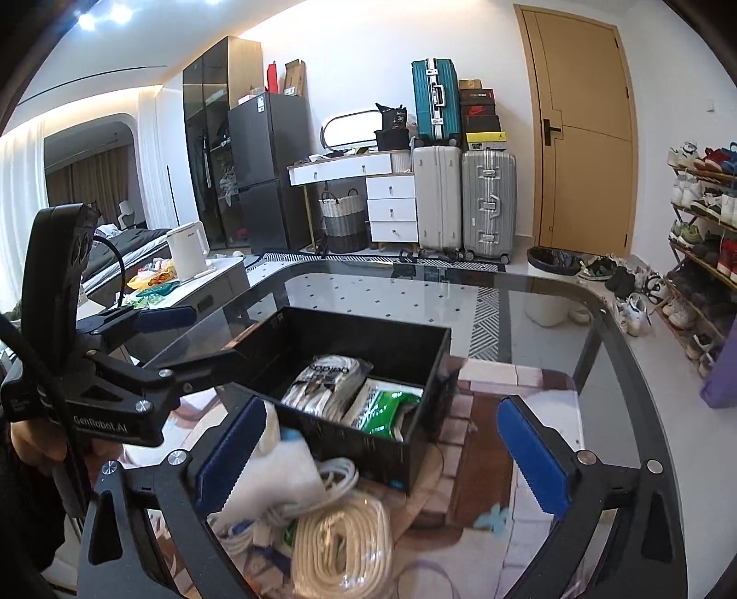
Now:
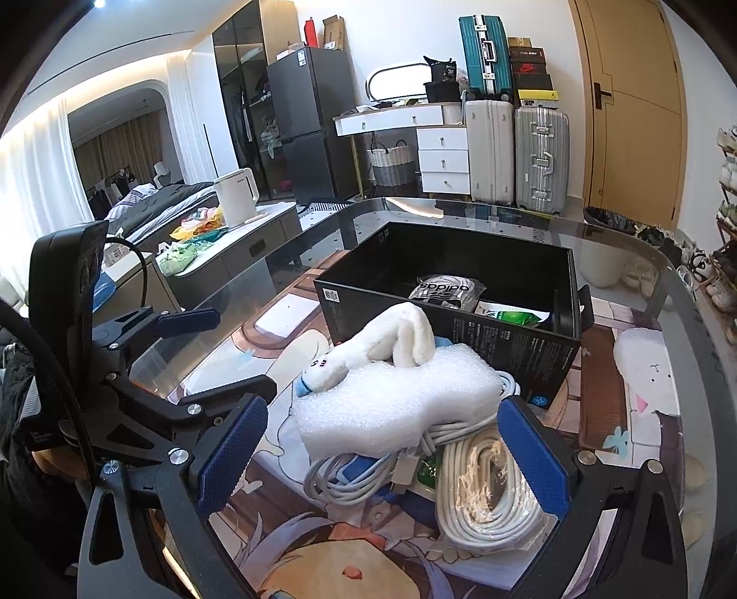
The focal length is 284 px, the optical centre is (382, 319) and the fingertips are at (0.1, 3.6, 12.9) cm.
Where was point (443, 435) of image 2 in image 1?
[288, 511]
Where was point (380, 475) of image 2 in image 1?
[250, 535]
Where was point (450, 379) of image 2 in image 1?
[280, 472]
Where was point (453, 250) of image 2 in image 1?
[344, 330]
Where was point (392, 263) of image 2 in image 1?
[289, 343]
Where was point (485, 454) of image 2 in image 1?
[328, 529]
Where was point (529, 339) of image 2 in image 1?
[359, 440]
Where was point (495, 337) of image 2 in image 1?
[332, 434]
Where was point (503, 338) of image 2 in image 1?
[340, 437]
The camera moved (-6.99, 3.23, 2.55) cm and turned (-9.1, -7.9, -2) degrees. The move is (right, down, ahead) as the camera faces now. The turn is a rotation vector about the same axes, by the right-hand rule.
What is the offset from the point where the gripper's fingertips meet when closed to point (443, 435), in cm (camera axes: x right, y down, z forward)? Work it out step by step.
Same point in image 1: (288, 511)
Lens distortion: too large to triangulate
Estimated depth: about 12.8 cm
Right of the camera: about 3.0 cm
Down from the camera: about 5.6 cm
From the fingertips = (right, down, depth) - fingertips = (3.0, 5.6, 12.8) - (0.1, 3.6, 12.9) = (2.9, 2.0, -0.1) cm
If I closed now, would that point be between the fingertips? no
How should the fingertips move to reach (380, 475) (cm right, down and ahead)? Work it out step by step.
Same point in image 1: (250, 535)
Lens distortion: too large to triangulate
Estimated depth: about 13.6 cm
Right of the camera: about -0.1 cm
Down from the camera: about 8.4 cm
From the fingertips = (right, down, depth) - fingertips = (-0.1, 8.4, 13.6) - (0.1, 3.6, 12.9) = (-0.2, 4.8, 0.7) cm
If I closed now, would that point be between the fingertips? no
